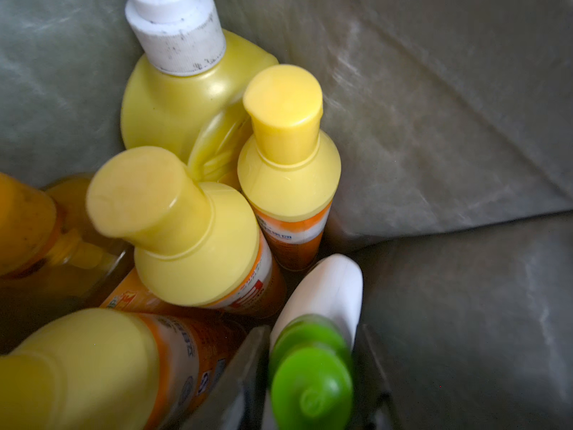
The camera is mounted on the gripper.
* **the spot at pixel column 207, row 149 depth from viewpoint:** 0.13 m.
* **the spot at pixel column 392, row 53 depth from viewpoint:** 0.08 m.
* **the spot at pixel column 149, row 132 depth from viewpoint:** 0.14 m.
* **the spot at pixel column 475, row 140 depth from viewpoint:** 0.08 m.
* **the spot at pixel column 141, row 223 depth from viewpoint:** 0.07 m.
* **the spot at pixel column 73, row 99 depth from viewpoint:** 0.13 m.
